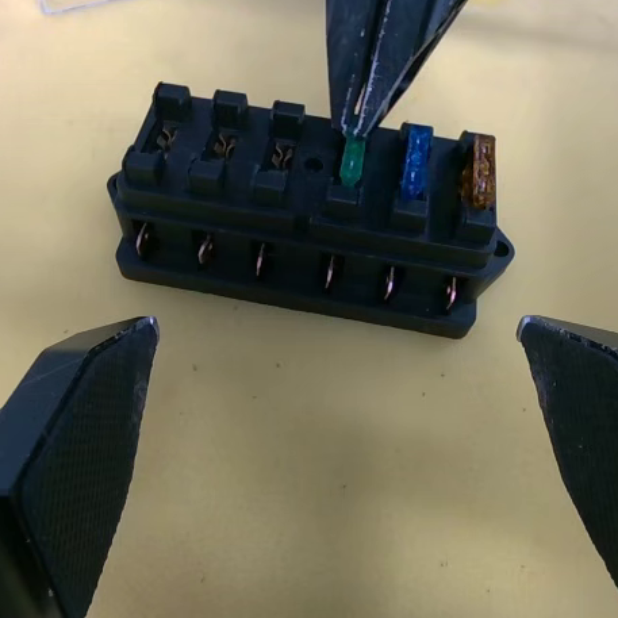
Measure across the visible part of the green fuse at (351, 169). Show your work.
Real size ~ 1.1 cm
Edges: (348, 187), (357, 139)
Apparent size = sqrt((357 - 348)**2 + (187 - 139)**2) = 49 px
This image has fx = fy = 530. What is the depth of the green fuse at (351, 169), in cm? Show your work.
Distance = focal length * real size / apparent size = 530 * 1.1 / 49 = 11.9 cm
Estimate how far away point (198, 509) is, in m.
0.114
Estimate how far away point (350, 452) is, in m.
0.122
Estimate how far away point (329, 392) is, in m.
0.129
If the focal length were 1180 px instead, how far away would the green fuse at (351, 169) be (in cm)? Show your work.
Distance = focal length * real size / apparent size = 1180 * 1.1 / 49 = 26.5 cm
